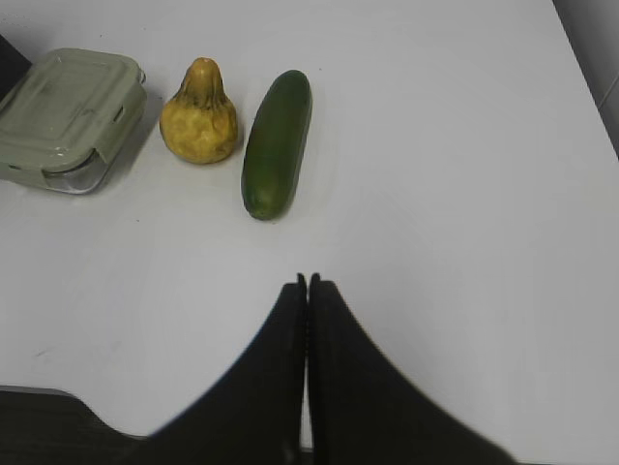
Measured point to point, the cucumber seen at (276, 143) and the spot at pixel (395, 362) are 7.9 inches apart.
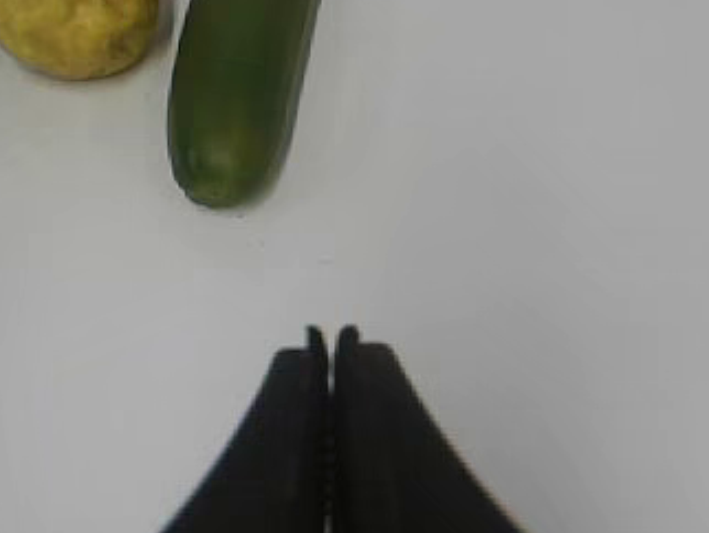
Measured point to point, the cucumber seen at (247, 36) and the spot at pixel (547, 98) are 4.9 inches apart.
